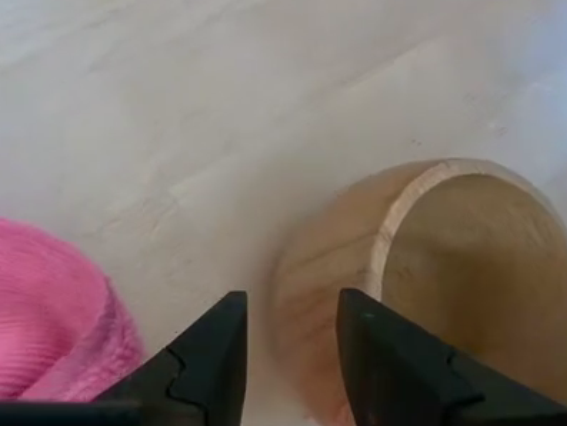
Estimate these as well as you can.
### Tell me the distance between the camera and the cup near (449, 282). Give it in cm. Number only.
18.4

### Of the spot at (36, 129) and the spot at (426, 3), which is a longer way from the camera?
spot at (426, 3)

### Distance of the spot at (426, 3) relative to the cup near (449, 282) in cm? Number only.
14.1

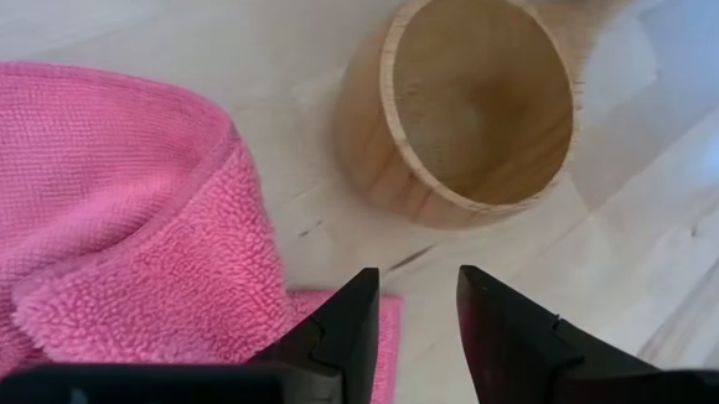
### Tell me the distance between the camera and the pink cloth near (109, 222). Give it in cm. Number only.
13.3

### Of the spot at (296, 272) and the spot at (696, 120), which is a longer way from the camera?
spot at (696, 120)

### Distance of the pink cloth near (109, 222) relative to the spot at (156, 144) in cm? Number only.
3.5

